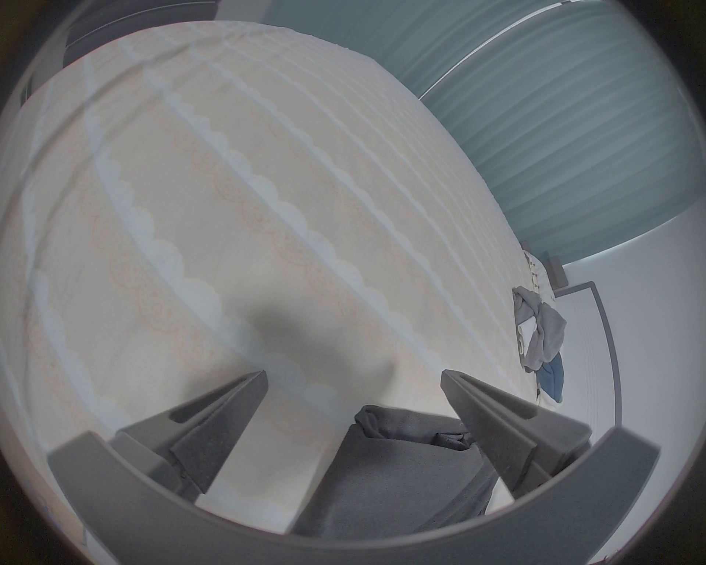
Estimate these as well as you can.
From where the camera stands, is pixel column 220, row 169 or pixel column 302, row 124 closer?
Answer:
Pixel column 220, row 169 sits closer.
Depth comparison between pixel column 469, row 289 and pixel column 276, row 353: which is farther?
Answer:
Pixel column 469, row 289 is the farther one.
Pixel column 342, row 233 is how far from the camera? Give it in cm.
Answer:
The camera is 14.5 centimeters from pixel column 342, row 233.
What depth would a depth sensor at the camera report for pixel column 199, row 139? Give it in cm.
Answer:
Around 9.5 centimeters.
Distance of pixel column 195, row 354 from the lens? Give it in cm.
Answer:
Approximately 7.2 centimeters.
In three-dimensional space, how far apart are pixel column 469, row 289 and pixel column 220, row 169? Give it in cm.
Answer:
Straight line: 31.1 centimeters.
